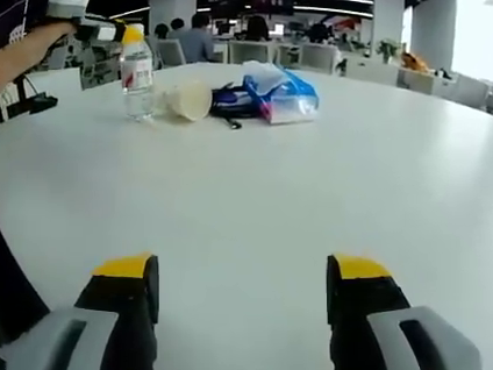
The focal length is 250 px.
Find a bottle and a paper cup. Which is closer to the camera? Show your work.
Bottle: at (136, 62), depth ≈ 37.2 cm
Paper cup: at (190, 100), depth ≈ 42.0 cm
Compare the depths: 37.2 < 42.0
Closer: bottle
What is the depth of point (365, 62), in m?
2.769
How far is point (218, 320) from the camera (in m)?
0.127
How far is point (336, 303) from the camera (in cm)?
7.4
